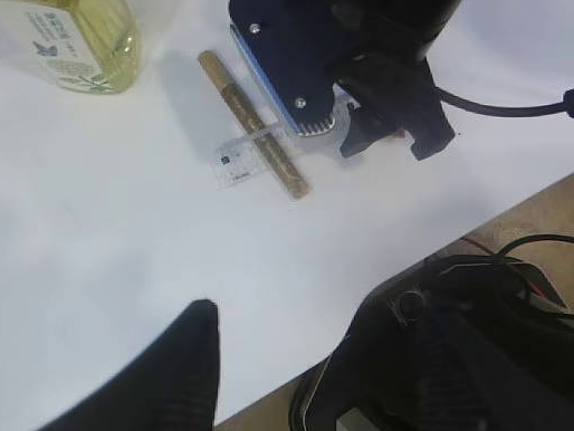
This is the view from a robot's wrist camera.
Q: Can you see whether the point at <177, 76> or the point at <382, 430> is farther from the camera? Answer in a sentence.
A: I'd go with the point at <382, 430>.
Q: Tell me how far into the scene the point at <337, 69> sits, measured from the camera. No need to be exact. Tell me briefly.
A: 26 centimetres from the camera.
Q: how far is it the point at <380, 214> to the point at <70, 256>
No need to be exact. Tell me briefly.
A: Looks like 22 centimetres.
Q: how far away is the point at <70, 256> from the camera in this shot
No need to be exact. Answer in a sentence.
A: The camera is 39 centimetres from the point at <70, 256>.
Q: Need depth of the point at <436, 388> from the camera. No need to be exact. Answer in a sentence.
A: It's 10 centimetres away.
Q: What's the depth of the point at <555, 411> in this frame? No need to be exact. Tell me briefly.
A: About 8 centimetres.
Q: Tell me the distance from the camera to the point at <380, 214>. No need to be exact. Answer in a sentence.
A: I'd estimate 40 centimetres.
